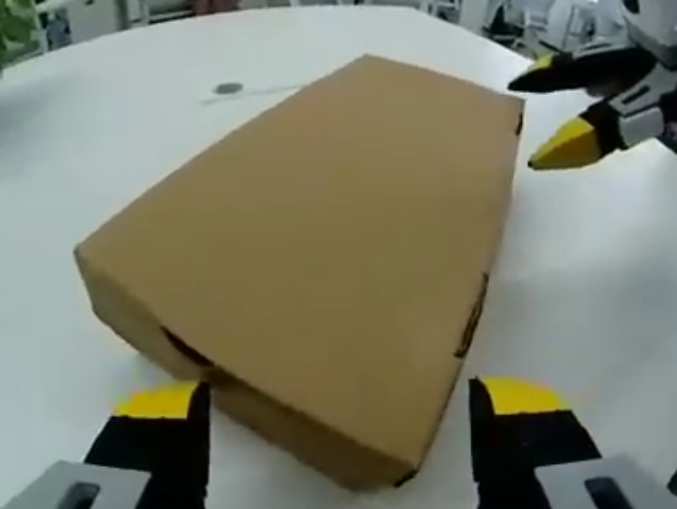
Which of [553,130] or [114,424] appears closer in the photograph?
[114,424]

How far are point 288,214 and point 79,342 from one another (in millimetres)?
171

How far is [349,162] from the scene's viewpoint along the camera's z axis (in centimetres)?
18.6

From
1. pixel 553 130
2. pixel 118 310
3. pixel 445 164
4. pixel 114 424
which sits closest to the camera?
pixel 114 424

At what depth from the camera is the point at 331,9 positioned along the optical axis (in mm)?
878

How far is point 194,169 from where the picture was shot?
17.5 cm

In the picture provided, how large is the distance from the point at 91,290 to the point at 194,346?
2.86 inches

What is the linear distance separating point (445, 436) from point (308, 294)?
0.12 metres

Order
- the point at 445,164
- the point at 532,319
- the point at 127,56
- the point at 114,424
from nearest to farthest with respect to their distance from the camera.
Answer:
1. the point at 114,424
2. the point at 445,164
3. the point at 532,319
4. the point at 127,56

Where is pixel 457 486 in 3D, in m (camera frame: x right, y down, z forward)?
(0.060, 0.122, 0.161)

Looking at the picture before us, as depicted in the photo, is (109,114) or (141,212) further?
(109,114)

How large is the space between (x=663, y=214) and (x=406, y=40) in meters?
0.60

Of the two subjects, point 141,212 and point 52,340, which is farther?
point 52,340

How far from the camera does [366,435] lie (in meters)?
0.10

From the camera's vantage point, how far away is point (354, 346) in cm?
11.8

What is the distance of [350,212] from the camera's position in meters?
0.16

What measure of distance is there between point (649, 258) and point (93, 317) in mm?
478

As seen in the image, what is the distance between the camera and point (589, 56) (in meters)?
0.22

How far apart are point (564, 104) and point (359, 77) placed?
0.47 meters

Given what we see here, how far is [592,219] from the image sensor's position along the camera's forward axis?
31.4 cm

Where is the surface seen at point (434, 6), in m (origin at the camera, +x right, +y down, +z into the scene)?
(0.829, -2.105, 2.641)

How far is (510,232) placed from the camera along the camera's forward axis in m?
0.29

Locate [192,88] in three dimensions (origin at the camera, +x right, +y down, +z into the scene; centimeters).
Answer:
(-20.5, -22.7, 46.0)
